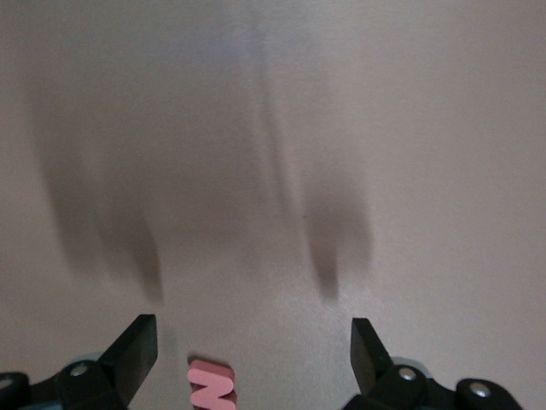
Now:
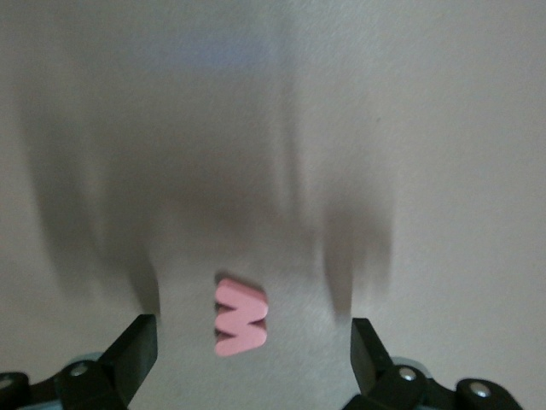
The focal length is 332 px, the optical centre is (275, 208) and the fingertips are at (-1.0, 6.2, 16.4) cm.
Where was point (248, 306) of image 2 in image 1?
[217, 383]
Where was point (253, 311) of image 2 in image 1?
[222, 387]
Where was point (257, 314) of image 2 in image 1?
[225, 389]
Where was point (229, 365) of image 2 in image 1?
out of view
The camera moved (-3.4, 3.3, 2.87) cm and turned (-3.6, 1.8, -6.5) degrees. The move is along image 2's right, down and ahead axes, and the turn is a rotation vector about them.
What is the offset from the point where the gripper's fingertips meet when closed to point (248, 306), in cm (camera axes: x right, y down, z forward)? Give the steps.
Match in image 1: (217, 383)
Lens distortion: small
Corrected for the turn = (217, 383) rotated by (3.6, -1.8, 6.5) degrees = (190, 350)
Parallax in x = 190 − 248 = -58 px
Pixels from centre = 190 − 275 = -85 px
Depth = (focal length × move right − pixels from centre × move ahead) ÷ parallax = (332 × (-3.4) − (-85) × 2.87) ÷ (-58) = (-1128.8 − (-243.95)) ÷ (-58) = -884.85 ÷ (-58) = 15.3 cm
Right of the camera = (x − centre x) × depth ÷ focal length = (248 − 275) × 15.3 ÷ 332 = -1.2 cm
Down from the camera = (y − centre y) × depth ÷ focal length = (306 − 208) × 15.3 ÷ 332 = 4.5 cm
Offset = (right, down, depth) − fingertips = (-1.2, 4.5, 15.3) − (-1.0, 6.2, 16.4) = (-0.2, -1.7, -1.1) cm
Would closing now pinch that exact spot? no
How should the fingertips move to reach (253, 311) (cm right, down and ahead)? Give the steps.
Match in image 1: (222, 387)
Lens distortion: small
Corrected for the turn = (222, 387) rotated by (3.6, -1.8, 6.5) degrees = (195, 355)
Parallax in x = 195 − 253 = -58 px
Pixels from centre = 195 − 275 = -80 px
Depth = (focal length × move right − pixels from centre × move ahead) ÷ parallax = (332 × (-3.4) − (-80) × 2.87) ÷ (-58) = (-1128.8 − (-229.6)) ÷ (-58) = -899.2 ÷ (-58) = 15.5 cm
Right of the camera = (x − centre x) × depth ÷ focal length = (253 − 275) × 15.5 ÷ 332 = -1.0 cm
Down from the camera = (y − centre y) × depth ÷ focal length = (311 − 208) × 15.5 ÷ 332 = 4.8 cm
Offset = (right, down, depth) − fingertips = (-1.0, 4.8, 15.5) − (-1.0, 6.2, 16.4) = (0.0, -1.4, -0.9) cm
Would closing now pinch that exact spot? maybe
